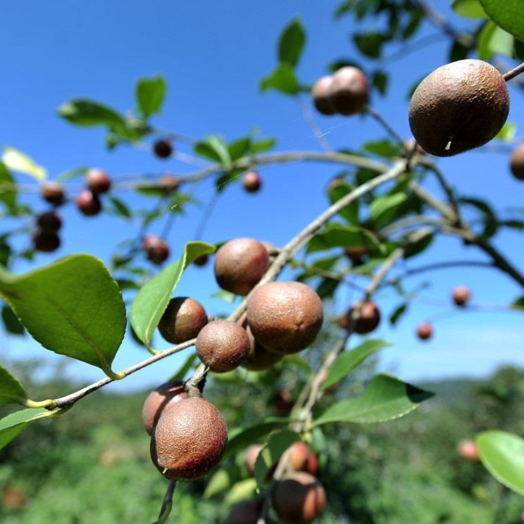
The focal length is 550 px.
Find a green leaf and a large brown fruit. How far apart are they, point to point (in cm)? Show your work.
Green leaf: pixel (66, 305), depth ~ 18.8 cm
Large brown fruit: pixel (458, 107), depth ~ 16.8 cm
Difference across the image ~ 14.2 cm
Depth difference = 18.8 - 16.8 = 2.0 cm
Straight-line distance = sqrt(difference across the image**2 + depth difference**2) = sqrt(14.2**2 + 2.0**2) = 14.3 cm
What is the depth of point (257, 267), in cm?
24.9
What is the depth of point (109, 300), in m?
0.196
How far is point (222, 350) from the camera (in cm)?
20.8
